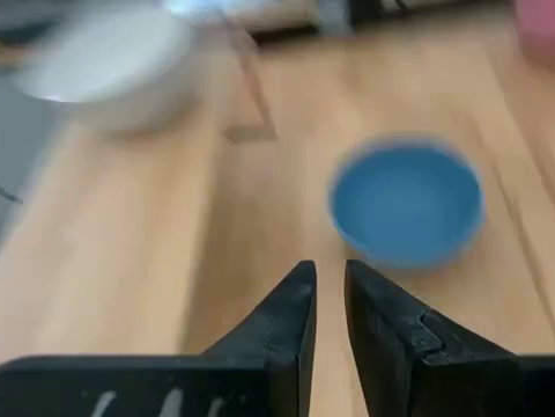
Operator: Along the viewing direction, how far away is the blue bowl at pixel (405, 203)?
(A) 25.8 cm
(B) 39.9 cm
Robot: B
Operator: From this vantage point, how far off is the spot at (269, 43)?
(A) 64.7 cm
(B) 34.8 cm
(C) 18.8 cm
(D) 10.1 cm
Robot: A
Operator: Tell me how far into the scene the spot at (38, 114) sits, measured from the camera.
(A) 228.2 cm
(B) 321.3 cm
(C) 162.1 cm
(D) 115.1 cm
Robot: A
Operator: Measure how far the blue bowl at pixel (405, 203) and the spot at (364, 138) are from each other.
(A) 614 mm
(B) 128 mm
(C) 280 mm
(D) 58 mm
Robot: B
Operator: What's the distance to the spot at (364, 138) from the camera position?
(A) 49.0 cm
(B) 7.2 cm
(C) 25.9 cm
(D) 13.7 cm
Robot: A
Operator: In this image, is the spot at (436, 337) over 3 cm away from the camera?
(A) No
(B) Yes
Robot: B
